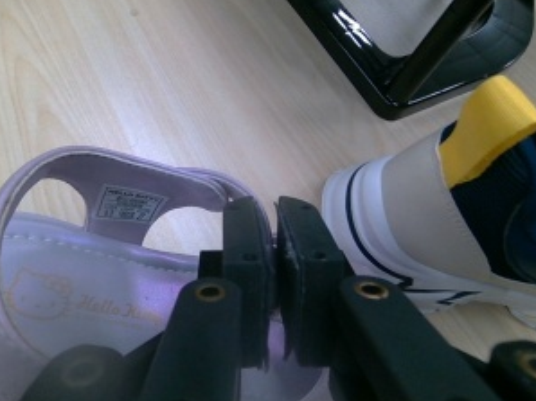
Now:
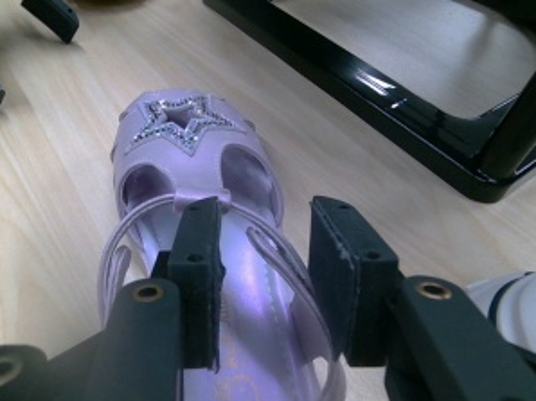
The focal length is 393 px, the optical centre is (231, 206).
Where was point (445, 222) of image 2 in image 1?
[354, 126]
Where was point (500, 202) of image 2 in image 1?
[397, 121]
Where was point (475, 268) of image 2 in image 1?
[363, 159]
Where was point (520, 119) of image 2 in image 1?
[418, 59]
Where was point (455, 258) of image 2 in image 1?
[353, 150]
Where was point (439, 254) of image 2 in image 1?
[343, 146]
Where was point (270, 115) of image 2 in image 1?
[248, 21]
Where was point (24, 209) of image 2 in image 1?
[40, 55]
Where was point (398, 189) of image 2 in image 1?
[329, 98]
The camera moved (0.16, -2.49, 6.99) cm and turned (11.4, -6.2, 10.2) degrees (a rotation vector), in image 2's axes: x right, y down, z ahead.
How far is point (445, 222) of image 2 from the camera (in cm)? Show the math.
Same point in image 1: (354, 126)
Lens distortion: small
Corrected for the turn = (354, 126) rotated by (-11.4, 6.2, -10.2) degrees = (389, 179)
Shift in x = 389 - 445 = -56 px
Pixels from centre = 389 - 231 = 158 px
Depth = (focal length * move right - pixels from centre * move ahead) / shift = (393 * 0.16 - 158 * 6.99) / (-56) = (62.88 - 1104.42) / (-56) = -1041.54 / (-56) = 18.6 cm
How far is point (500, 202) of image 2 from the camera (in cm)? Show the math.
Same point in image 1: (397, 121)
Lens distortion: small
Corrected for the turn = (397, 121) rotated by (-11.4, 6.2, -10.2) degrees = (432, 166)
Shift in x = 432 - 500 = -68 px
Pixels from centre = 432 - 231 = 201 px
Depth = (focal length * move right - pixels from centre * move ahead) / shift = (393 * 0.16 - 201 * 6.99) / (-68) = (62.88 - 1404.99) / (-68) = -1342.11 / (-68) = 19.7 cm
